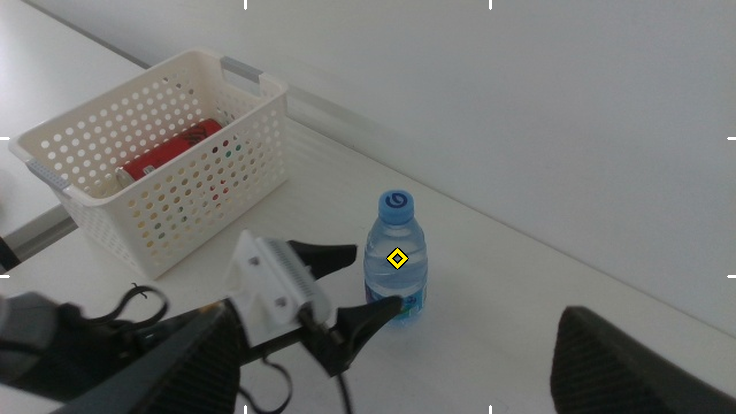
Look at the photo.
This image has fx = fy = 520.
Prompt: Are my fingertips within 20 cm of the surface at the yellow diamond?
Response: no

